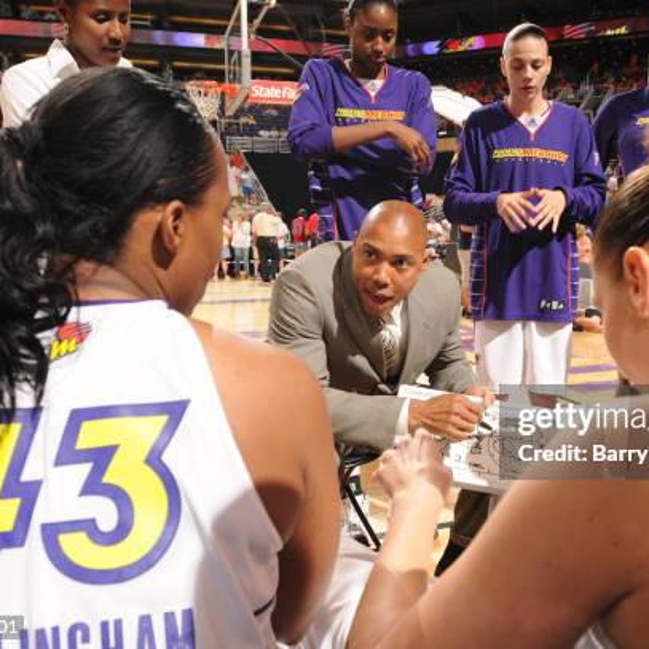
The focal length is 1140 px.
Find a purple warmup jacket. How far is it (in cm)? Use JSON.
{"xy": [530, 251], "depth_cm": 378.3}
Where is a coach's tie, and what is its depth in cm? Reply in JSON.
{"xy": [388, 343], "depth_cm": 311.8}
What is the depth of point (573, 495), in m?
1.678
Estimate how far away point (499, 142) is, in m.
3.819
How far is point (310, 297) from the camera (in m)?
3.023
